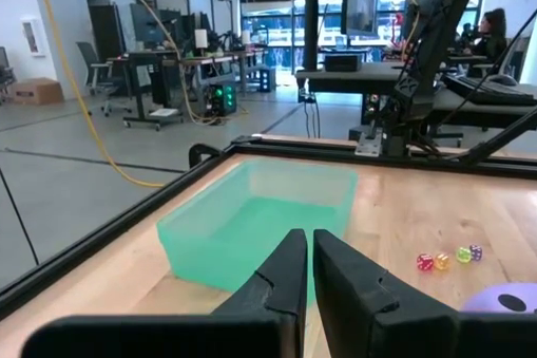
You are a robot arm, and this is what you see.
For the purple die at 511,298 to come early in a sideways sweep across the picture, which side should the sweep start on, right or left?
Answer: Right.
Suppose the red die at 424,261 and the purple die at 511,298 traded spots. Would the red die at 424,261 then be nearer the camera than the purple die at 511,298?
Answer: Yes.
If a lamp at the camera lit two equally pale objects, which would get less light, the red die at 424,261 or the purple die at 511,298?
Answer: The red die.
